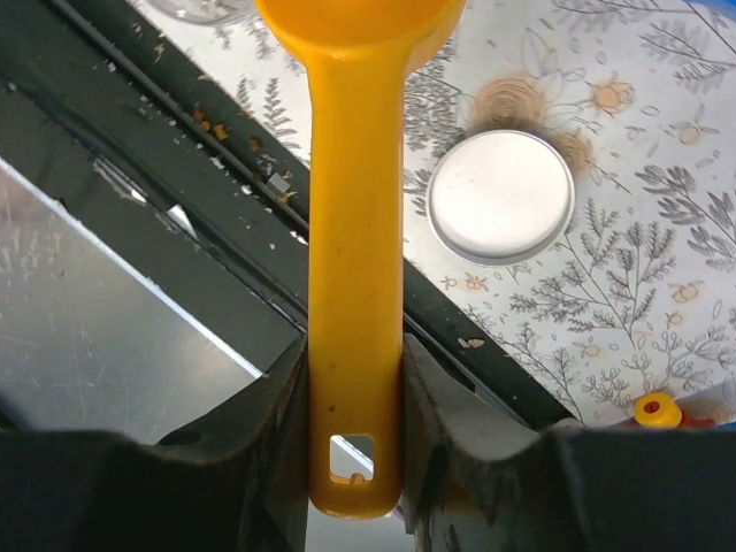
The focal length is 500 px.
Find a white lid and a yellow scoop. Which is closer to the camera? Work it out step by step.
White lid: at (501, 186), depth: about 30.1 cm
Yellow scoop: at (362, 40), depth: about 11.4 cm
Compare the depths: 11.4 < 30.1
Answer: yellow scoop
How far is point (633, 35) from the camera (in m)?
0.252
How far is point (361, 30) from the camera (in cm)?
11.5
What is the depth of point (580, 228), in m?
0.304
